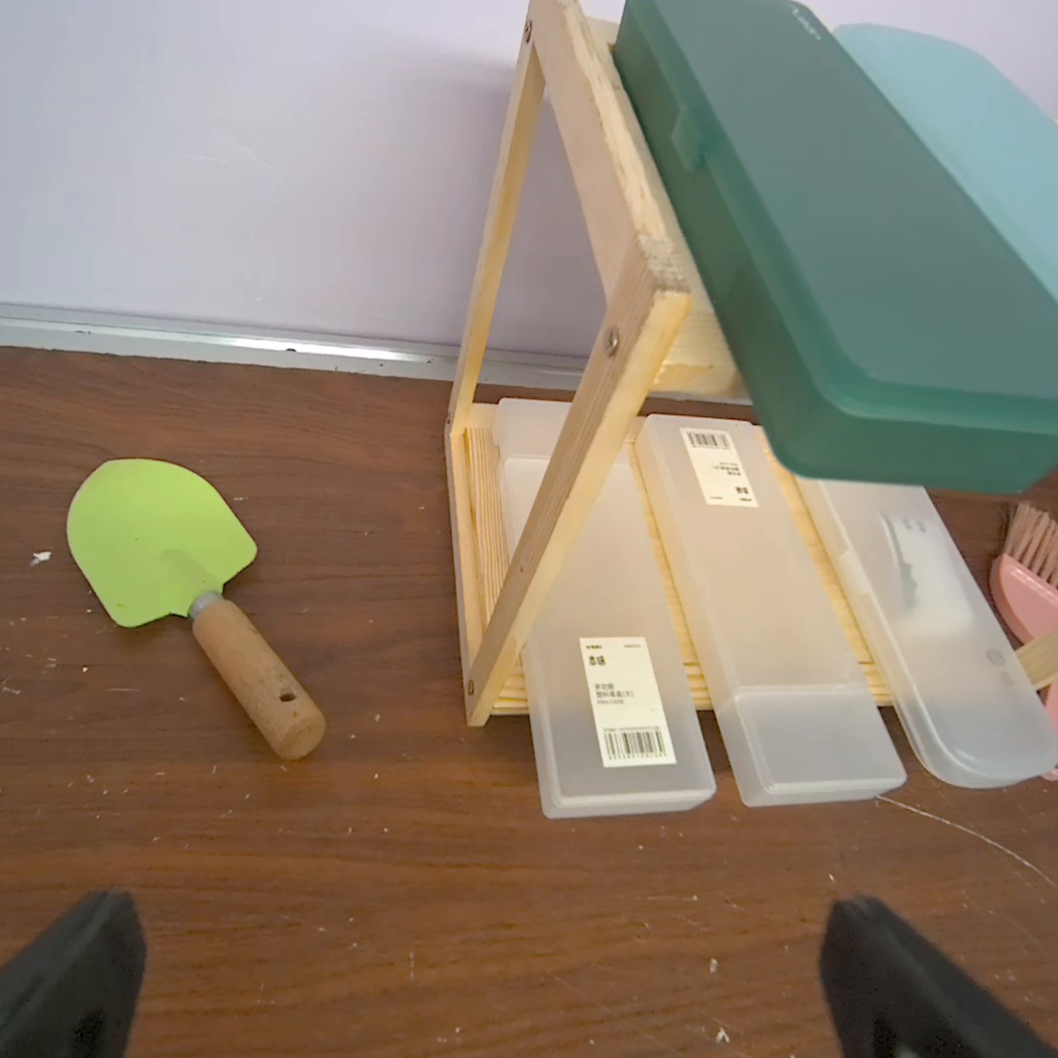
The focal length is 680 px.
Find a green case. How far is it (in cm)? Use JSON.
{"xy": [919, 366], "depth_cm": 13.0}
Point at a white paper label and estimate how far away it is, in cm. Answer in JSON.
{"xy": [630, 718], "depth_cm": 28.9}
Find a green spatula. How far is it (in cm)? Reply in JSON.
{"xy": [159, 542], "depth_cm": 34.3}
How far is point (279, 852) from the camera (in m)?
0.282
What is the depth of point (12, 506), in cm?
34.6
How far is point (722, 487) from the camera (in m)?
0.377
